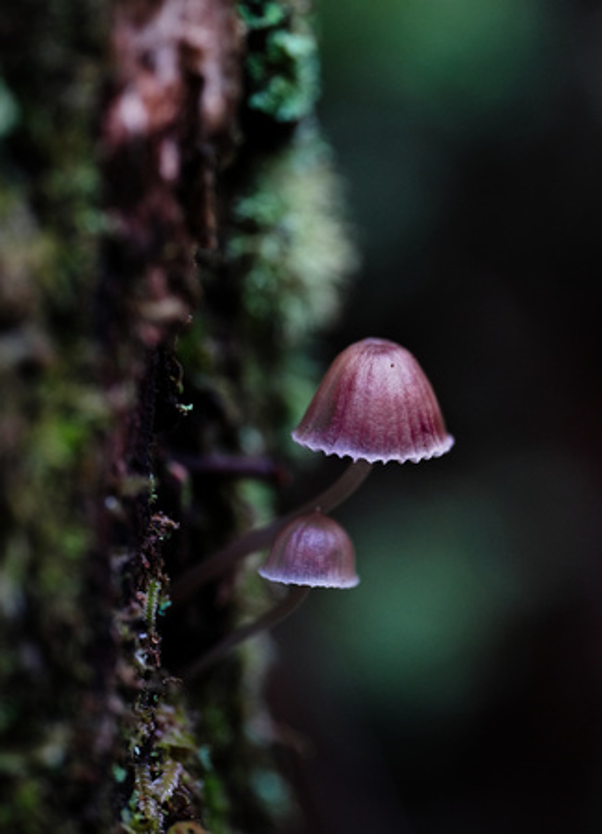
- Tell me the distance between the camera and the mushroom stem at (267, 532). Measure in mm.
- About 112mm from the camera.
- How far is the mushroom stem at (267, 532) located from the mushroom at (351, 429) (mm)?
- Roughly 14mm.
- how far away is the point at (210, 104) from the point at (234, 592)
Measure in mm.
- Around 53mm.
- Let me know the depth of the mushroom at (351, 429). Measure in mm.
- Depth: 103mm.
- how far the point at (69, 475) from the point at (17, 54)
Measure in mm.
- They're about 24mm apart.
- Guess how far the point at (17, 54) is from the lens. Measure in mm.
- Estimated at 76mm.
